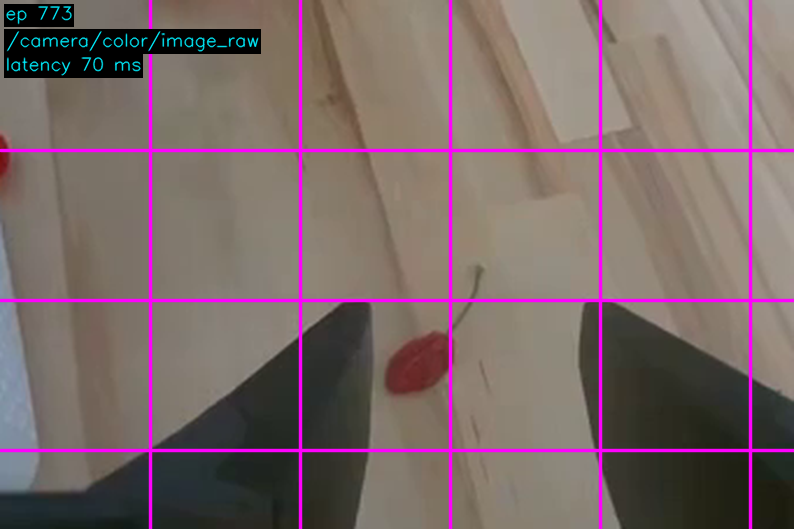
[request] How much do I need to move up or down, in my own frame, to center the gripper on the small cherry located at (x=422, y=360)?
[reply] 11.6 centimetres down.
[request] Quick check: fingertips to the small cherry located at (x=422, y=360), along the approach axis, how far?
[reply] 17.2 centimetres.
